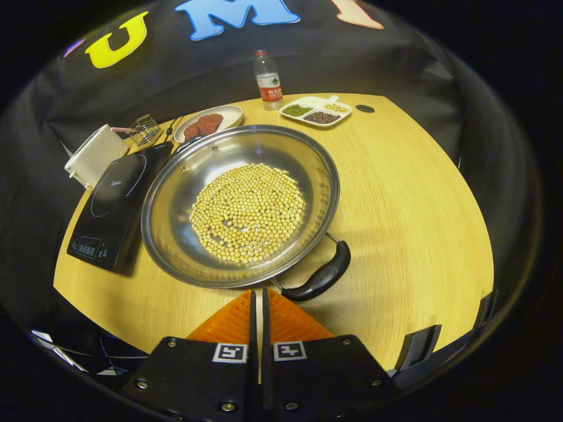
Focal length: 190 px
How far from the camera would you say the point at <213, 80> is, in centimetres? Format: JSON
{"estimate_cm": 46.1}
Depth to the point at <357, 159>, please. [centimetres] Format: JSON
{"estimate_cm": 32.9}
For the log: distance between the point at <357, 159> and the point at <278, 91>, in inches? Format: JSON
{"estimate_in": 12.3}
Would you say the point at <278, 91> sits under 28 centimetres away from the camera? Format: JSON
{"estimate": false}
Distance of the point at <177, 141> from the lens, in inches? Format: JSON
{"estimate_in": 16.7}
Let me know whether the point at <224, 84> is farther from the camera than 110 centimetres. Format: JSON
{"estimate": false}
